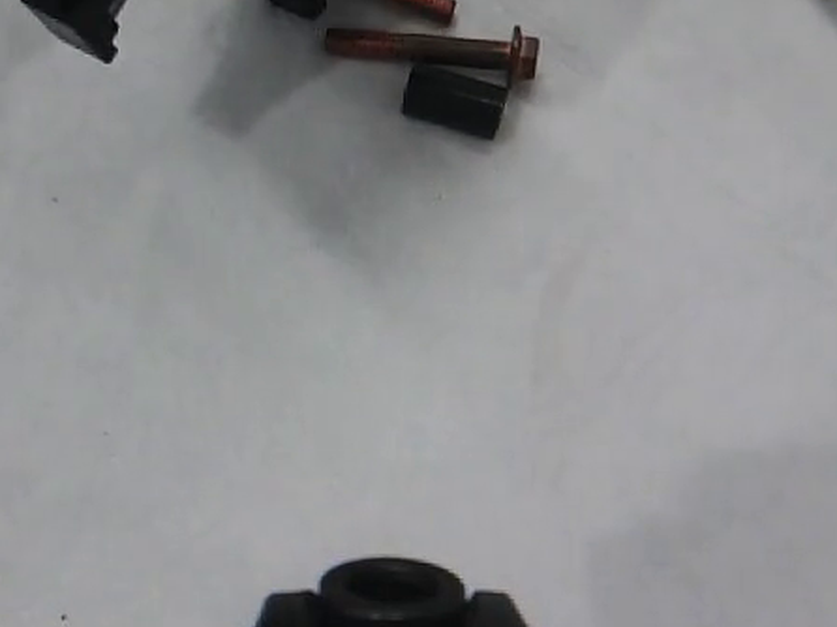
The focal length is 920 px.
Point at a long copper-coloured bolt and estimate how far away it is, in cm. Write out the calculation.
Location: (517, 53)
Opposite edges: (336, 56), (537, 54)
Span in pixels = √((537 - 336)² + (56 - 54)²) = 201 px
True span ≈ 6.8 cm
Distance from the camera = focal length · true span / span in pixels = 920 · 6.8 / 201 = 31.1 cm
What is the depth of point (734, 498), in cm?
30.2
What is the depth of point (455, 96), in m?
0.31
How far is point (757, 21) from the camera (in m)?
0.33
